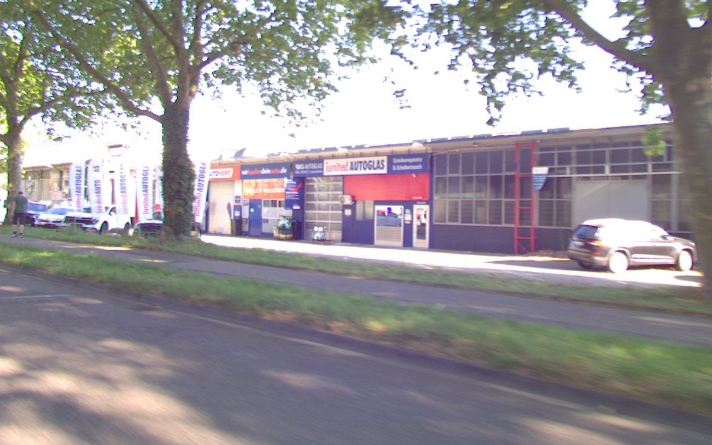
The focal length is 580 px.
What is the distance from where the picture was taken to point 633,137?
22.5 metres

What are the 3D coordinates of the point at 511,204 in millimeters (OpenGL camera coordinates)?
(7807, 863, -28839)

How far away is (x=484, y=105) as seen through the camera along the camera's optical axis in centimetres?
1657

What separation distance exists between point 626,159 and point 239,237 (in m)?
26.1

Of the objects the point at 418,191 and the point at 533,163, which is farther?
the point at 418,191

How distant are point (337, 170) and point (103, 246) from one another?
46.4ft

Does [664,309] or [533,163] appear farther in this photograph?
[533,163]

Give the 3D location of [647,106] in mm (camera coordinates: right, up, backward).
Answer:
(7225, 2791, -14045)

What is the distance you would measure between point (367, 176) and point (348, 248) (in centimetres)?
420

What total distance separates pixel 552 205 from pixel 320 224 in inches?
690

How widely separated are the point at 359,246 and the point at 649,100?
811 inches

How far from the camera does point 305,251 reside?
35.6 meters

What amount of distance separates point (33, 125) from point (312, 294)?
2321 cm

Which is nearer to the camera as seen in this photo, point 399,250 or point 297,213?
point 399,250

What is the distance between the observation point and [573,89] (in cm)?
1569

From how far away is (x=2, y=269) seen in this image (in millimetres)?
15618

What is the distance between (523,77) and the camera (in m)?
16.3

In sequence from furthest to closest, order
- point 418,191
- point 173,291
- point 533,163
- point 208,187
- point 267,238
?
1. point 267,238
2. point 418,191
3. point 533,163
4. point 208,187
5. point 173,291

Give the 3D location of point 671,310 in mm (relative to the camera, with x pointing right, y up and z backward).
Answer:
(4404, -1189, -8027)

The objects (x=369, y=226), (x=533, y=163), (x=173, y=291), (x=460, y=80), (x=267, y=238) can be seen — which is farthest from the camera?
(x=267, y=238)

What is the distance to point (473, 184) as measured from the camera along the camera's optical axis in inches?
1092

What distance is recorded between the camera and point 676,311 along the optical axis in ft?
26.3

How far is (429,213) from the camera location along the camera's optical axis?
29.7 meters
